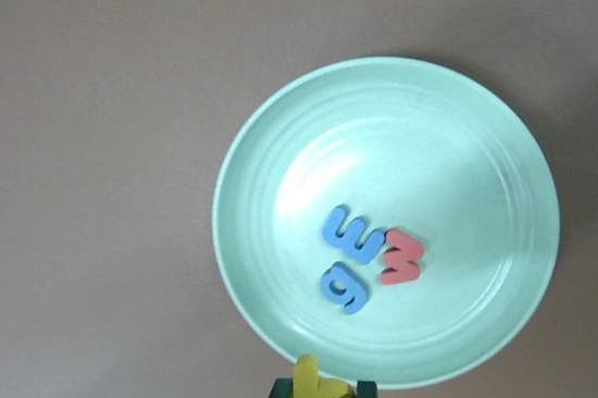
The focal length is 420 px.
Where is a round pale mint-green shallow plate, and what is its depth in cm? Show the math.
Pixel: (397, 139)
Edges: (213, 222), (558, 222)
Size in the image = 558 − 213 = 345 px
Actual size ≈ 19.7 cm
Distance from the camera = focal length × actual size ÷ size in the image = 420 × 19.7 ÷ 345 = 24.0 cm
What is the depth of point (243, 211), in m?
0.261
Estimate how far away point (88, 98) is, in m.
0.264
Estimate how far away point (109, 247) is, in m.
0.299
